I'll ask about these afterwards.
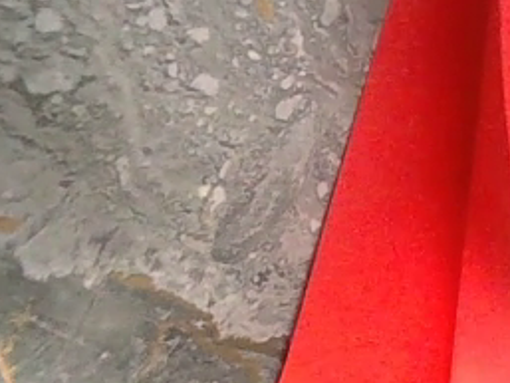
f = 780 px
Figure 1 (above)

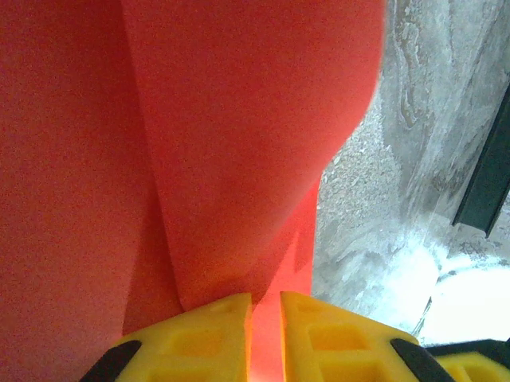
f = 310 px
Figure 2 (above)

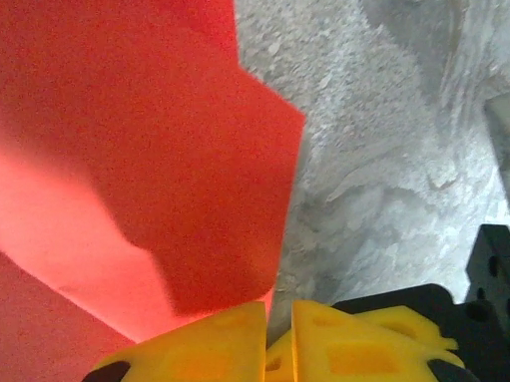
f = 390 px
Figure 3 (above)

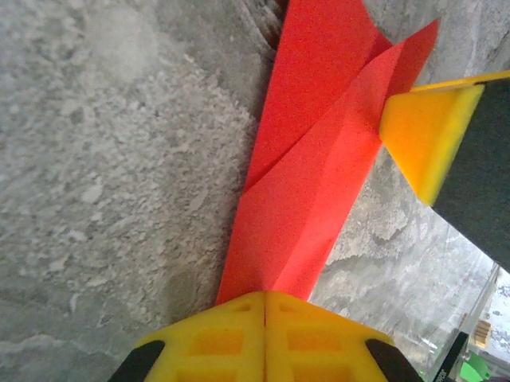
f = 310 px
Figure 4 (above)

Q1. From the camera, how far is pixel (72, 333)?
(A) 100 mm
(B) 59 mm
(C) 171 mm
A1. (B)

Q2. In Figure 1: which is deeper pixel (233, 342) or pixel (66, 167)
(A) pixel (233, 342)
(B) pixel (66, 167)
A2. (A)

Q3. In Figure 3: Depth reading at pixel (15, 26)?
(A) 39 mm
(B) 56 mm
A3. (B)

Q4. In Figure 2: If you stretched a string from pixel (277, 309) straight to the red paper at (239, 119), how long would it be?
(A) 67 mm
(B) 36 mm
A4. (A)

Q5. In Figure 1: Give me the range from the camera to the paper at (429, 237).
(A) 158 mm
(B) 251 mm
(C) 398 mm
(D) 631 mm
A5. (A)

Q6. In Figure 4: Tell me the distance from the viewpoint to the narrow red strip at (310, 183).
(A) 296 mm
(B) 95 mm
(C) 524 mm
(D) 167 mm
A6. (B)

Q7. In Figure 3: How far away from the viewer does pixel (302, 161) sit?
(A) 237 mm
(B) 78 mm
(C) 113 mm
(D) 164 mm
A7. (C)

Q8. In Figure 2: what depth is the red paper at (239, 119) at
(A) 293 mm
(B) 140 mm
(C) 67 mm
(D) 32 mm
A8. (C)

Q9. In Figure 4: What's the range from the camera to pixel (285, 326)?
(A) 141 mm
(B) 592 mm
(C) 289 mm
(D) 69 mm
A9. (D)

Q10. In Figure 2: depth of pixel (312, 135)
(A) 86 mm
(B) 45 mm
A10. (A)

